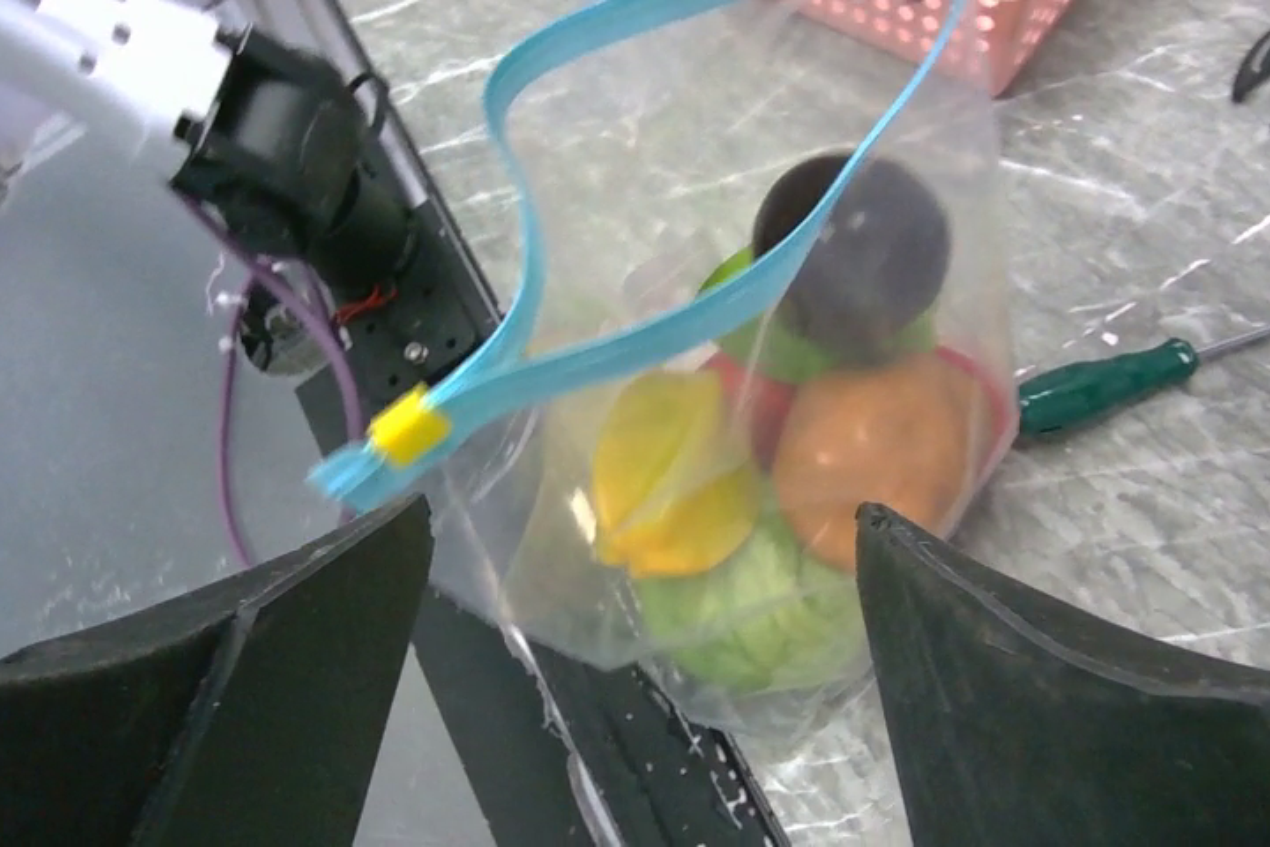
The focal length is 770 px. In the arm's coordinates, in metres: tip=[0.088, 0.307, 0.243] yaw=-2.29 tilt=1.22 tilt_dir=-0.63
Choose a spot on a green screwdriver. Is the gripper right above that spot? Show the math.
Green screwdriver: pixel (1071, 396)
Going straight down, the gripper lands at: (770, 618)
Offset right in the image ≈ 0.142 m
Offset up in the image ≈ 0.093 m
Image right, in the arm's axes = (cos(yaw), sin(yaw)) = (cos(-2.29), sin(-2.29)) = (-0.659, -0.752)
Image up, in the arm's axes = (-sin(yaw), cos(yaw)) = (0.752, -0.659)
Move = offset right × image right + offset up × image up = 0.142 × (-0.659, -0.752) + 0.093 × (0.752, -0.659) = (-0.024, -0.168) m
Goal = tip + move = (0.088, 0.307) + (-0.024, -0.168) = (0.064, 0.139) m
Length of the move = √((-0.024)² + (-0.168)²) = 0.170 m
Lined up (within 0.02 m)? 0.170 ≥ 0.02, so no
